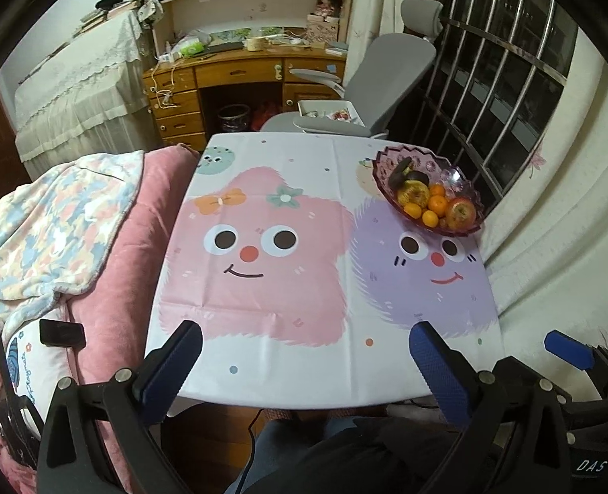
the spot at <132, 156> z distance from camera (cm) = 77.0
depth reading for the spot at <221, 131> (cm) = 152.6
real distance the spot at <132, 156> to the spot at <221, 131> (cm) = 88.5
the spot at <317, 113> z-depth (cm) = 102.3
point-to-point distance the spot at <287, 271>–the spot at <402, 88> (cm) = 64.3
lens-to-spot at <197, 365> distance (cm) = 32.2
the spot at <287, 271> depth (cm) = 41.6
